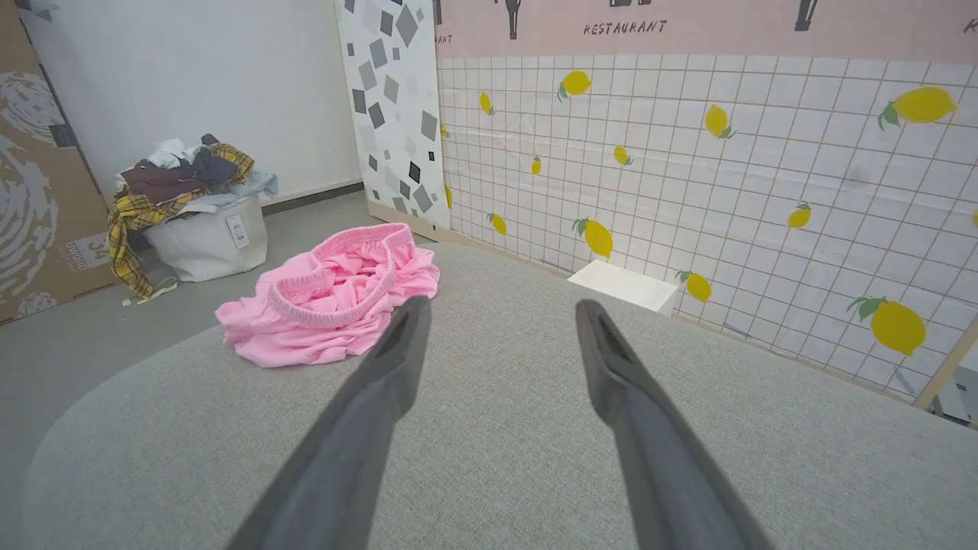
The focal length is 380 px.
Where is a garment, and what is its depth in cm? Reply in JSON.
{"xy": [314, 319], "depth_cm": 33.9}
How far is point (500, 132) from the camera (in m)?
1.056
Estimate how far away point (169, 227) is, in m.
1.152
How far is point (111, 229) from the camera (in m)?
1.091
